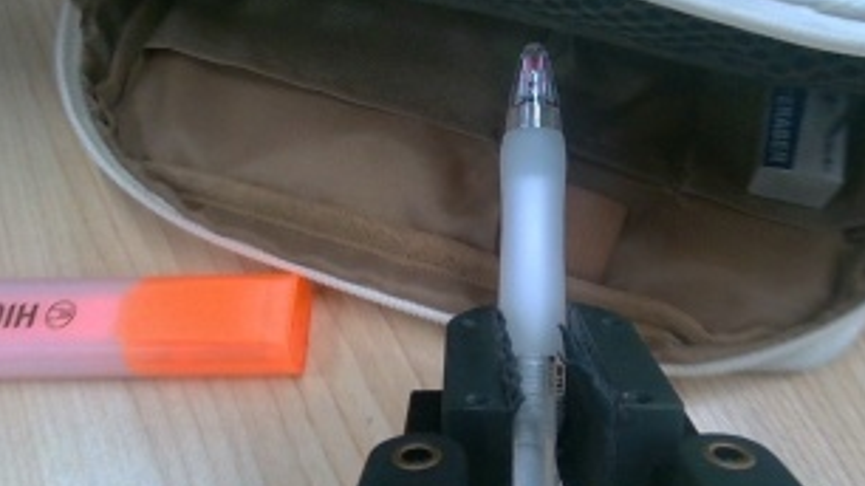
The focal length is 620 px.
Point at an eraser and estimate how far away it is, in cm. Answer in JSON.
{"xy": [801, 134], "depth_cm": 14.5}
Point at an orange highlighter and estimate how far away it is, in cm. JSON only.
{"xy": [91, 326], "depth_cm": 13.7}
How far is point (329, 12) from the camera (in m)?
0.180
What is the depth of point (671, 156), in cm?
15.6
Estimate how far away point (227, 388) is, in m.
0.147
